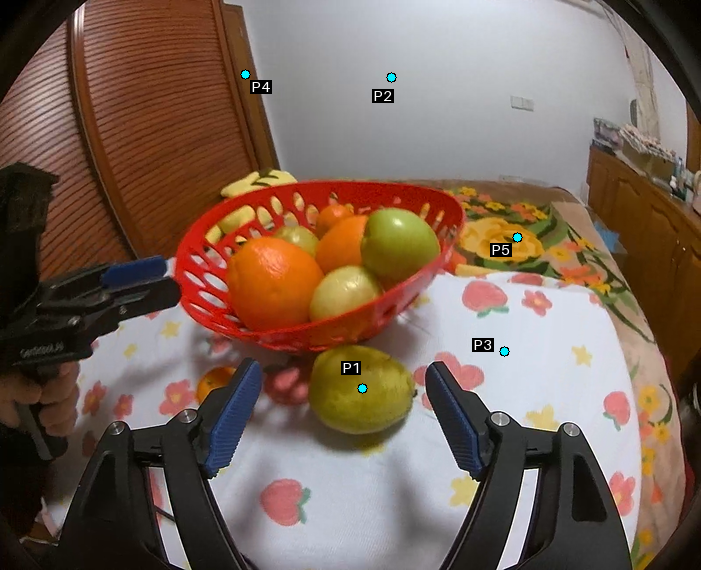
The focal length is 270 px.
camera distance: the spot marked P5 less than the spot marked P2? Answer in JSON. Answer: {"estimate": true}
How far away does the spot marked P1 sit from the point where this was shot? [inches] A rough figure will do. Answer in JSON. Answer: {"estimate_in": 6}
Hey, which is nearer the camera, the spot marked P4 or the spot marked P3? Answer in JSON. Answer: {"estimate": "spot marked P3"}
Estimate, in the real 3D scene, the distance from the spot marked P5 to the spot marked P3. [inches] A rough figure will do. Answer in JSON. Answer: {"estimate_in": 30}
